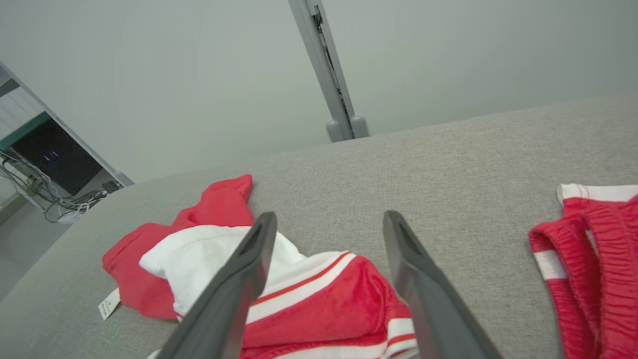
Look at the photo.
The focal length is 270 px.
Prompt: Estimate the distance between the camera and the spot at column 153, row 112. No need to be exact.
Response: Its depth is about 0.85 m.

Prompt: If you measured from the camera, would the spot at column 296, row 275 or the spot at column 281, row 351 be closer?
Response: The spot at column 281, row 351 is the nearer one.

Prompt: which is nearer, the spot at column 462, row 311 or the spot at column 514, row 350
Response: The spot at column 462, row 311 is the nearer one.

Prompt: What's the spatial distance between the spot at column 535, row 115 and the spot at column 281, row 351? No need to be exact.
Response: 0.37 m

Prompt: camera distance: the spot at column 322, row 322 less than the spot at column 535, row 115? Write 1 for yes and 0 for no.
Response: 1

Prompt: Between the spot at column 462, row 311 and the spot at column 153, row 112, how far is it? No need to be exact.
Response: I get 1.00 m.

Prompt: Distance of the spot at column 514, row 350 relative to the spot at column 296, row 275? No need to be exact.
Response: About 0.15 m, straight-line.

